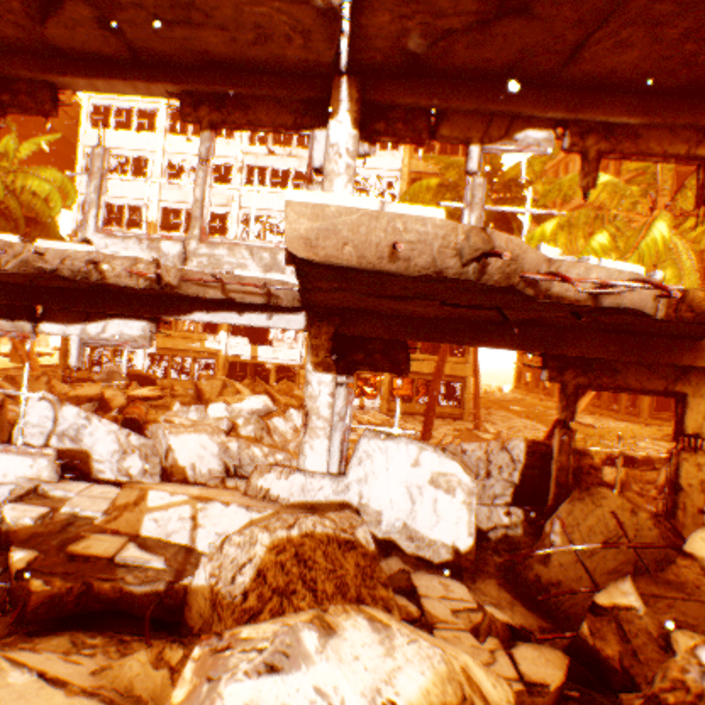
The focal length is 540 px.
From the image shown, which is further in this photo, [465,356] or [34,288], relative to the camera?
[465,356]

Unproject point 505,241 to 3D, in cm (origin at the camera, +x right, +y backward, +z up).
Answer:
(88, -330, 66)

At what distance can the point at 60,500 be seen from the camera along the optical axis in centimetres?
640

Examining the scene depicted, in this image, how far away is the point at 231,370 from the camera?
121 ft

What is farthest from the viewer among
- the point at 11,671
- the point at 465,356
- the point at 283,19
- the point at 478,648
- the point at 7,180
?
the point at 465,356

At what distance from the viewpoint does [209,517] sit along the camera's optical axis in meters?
5.94

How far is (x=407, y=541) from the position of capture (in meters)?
6.29

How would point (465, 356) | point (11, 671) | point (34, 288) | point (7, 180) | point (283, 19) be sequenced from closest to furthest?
point (11, 671), point (283, 19), point (34, 288), point (7, 180), point (465, 356)

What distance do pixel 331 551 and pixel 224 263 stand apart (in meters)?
3.93

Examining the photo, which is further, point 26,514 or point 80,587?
point 26,514

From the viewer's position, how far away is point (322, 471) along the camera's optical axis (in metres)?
6.88

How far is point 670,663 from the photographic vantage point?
275 centimetres

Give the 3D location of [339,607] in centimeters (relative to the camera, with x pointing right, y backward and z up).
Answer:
(-7, -249, -115)

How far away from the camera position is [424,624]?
472 cm

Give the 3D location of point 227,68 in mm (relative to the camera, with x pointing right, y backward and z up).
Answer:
(-1628, -6759, 3656)

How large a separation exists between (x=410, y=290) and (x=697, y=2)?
13.4 ft

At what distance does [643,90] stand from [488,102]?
1827 mm

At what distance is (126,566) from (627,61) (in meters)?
7.46

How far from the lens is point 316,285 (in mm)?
4406

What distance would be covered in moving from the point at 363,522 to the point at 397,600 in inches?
28.0

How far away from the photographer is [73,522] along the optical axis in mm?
5810

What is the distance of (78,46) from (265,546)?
610 cm

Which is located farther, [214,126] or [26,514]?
[214,126]
